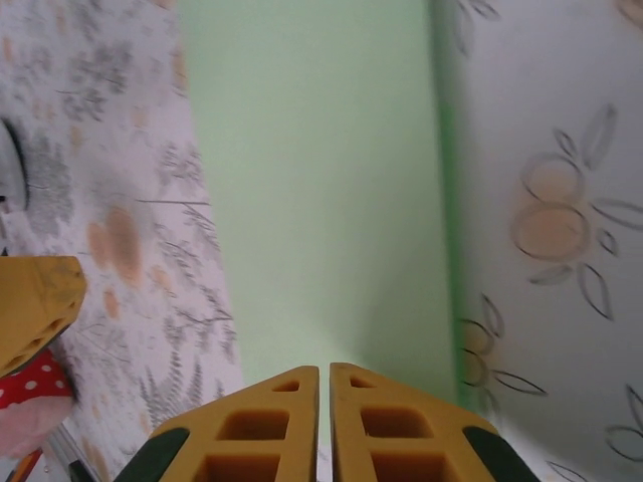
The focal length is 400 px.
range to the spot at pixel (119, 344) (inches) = 10.2
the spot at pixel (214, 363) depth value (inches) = 6.9
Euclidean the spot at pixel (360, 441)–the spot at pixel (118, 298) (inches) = 8.9
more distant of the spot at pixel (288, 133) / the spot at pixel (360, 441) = spot at pixel (288, 133)
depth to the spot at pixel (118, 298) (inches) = 9.6
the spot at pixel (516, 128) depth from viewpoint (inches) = 3.0
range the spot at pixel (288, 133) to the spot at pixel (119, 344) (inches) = 8.5
